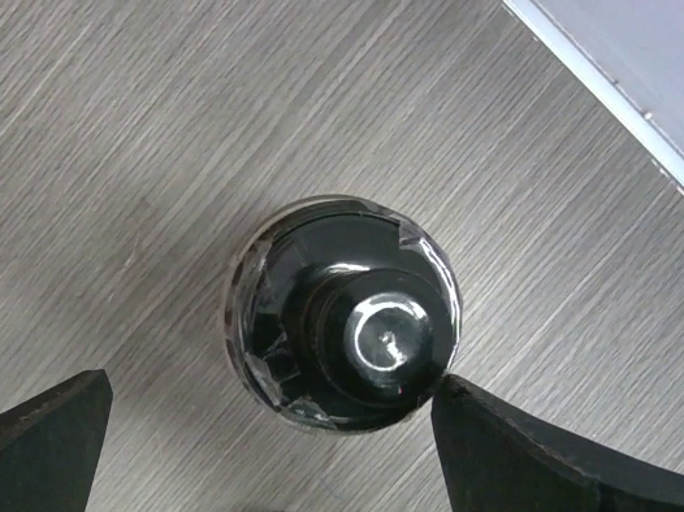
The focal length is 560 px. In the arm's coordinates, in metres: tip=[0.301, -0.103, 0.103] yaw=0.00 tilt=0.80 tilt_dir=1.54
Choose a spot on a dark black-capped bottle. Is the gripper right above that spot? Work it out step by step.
Dark black-capped bottle: at (342, 315)
Spot straight below the gripper: (265, 386)
Error right in the picture ≈ 0.017 m
Error up in the picture ≈ 0.021 m
Picture right, in the arm's axes = (cos(yaw), sin(yaw)) = (cos(0.00), sin(0.00)) = (1.000, 0.000)
Picture up, in the arm's axes = (-sin(yaw), cos(yaw)) = (0.000, 1.000)
Move = error right * picture right + error up * picture up = 0.017 * (1.000, 0.000) + 0.021 * (0.000, 1.000) = (0.017, 0.021) m
Goal = tip + move = (0.301, -0.103) + (0.017, 0.021) = (0.318, -0.082) m
Distance to move = sqrt(0.017^2 + 0.021^2) = 0.027 m
Lined up (within 0.02 m)? 0.027 >= 0.02, so no
